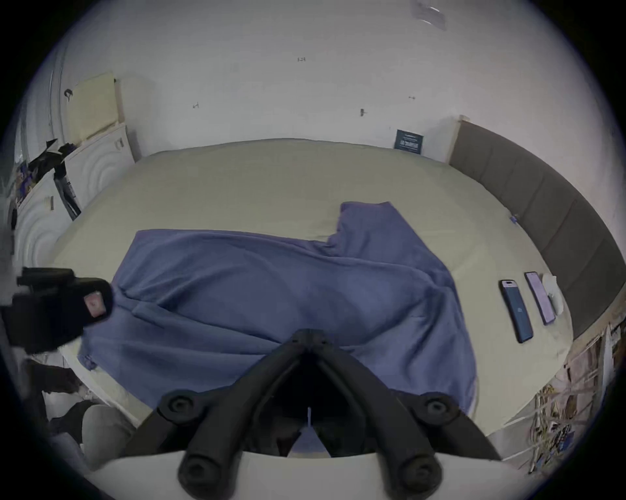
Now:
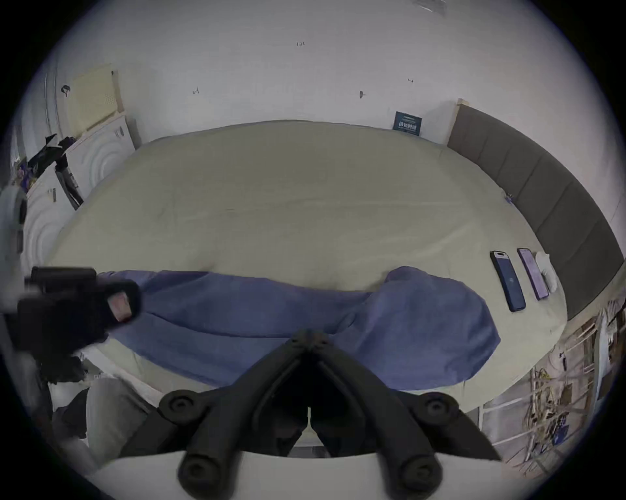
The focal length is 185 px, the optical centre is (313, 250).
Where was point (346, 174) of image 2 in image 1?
[348, 200]
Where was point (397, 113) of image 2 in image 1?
[398, 131]
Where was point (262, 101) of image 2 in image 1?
[262, 118]
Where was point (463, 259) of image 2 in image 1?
[472, 292]
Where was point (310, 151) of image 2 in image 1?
[310, 173]
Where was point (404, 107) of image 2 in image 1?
[406, 125]
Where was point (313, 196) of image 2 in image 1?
[314, 226]
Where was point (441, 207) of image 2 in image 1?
[448, 234]
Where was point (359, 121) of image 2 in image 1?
[360, 140]
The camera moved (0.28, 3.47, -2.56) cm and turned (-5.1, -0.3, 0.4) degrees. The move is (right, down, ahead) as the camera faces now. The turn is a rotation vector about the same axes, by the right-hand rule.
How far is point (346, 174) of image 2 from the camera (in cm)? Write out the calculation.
In image 1: (348, 200)
Lens distortion: small
Corrected for the turn = (348, 200) rotated by (5.1, 0.3, -0.4) degrees = (350, 182)
Shift in y = 182 - 174 = 8 px, too small to triangulate
Estimated depth ~ 43.1 cm
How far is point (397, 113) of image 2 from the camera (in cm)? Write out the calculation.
In image 1: (398, 131)
Lens distortion: too large to triangulate
Estimated depth ~ 81.2 cm
